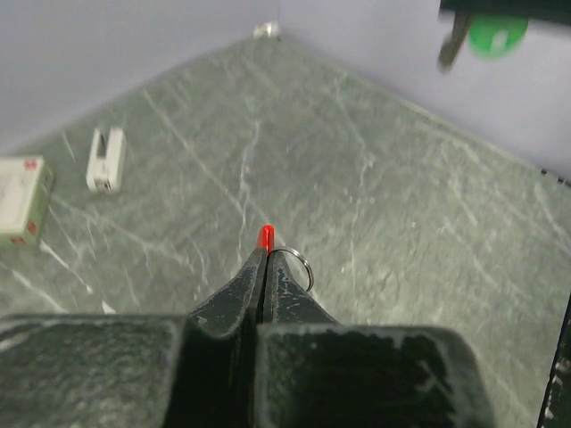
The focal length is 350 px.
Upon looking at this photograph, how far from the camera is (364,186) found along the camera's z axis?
0.523 meters

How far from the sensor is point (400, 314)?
407 mm

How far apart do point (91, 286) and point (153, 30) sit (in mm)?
435

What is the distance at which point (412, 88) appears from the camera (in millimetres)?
698

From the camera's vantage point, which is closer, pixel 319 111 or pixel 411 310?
pixel 411 310

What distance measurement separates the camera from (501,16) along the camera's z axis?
0.138 m

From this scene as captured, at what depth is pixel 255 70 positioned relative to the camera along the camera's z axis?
2.215ft

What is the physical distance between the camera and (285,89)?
2.126ft

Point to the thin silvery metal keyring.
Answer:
(302, 266)

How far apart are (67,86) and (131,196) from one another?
216 millimetres

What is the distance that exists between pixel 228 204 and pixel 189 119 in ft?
0.614

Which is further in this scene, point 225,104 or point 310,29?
point 310,29

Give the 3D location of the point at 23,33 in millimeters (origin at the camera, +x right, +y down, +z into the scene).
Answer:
(-332, -233, 441)

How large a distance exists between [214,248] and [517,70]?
564mm

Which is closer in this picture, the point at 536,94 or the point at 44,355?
the point at 44,355

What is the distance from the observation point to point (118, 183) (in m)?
0.461

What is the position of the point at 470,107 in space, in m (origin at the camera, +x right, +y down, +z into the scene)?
(0.349, -0.204, 0.650)

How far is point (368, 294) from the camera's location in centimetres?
41.8
